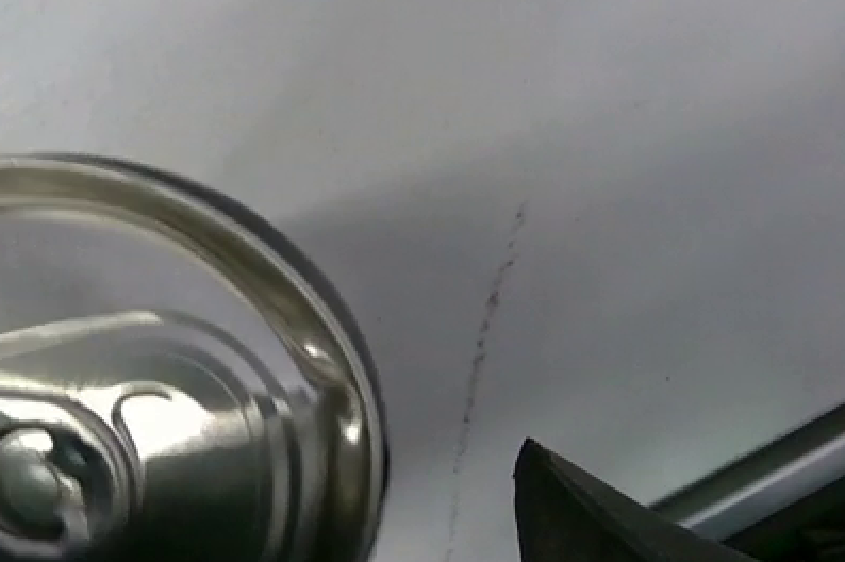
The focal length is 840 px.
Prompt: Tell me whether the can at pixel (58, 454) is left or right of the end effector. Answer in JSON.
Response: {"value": "left"}

